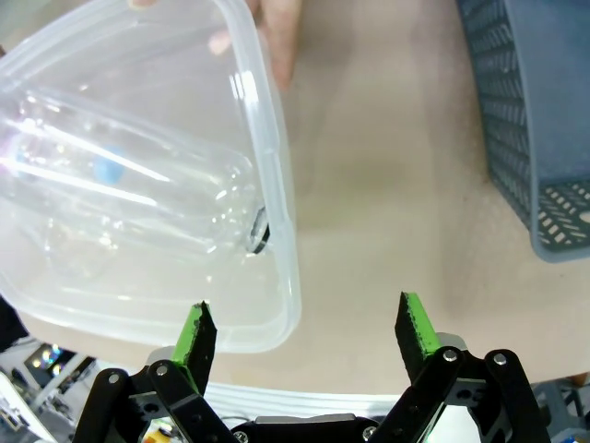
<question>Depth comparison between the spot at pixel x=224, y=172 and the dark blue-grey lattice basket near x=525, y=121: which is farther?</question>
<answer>the spot at pixel x=224, y=172</answer>
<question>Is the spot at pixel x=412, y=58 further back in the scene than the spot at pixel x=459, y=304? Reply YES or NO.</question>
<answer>NO</answer>
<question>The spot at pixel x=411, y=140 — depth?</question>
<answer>about 11.1 in</answer>
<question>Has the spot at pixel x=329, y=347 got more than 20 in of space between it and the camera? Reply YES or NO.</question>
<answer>NO</answer>
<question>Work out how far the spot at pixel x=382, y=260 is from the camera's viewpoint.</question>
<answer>about 13.1 in</answer>
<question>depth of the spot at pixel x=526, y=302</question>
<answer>about 12.4 in</answer>
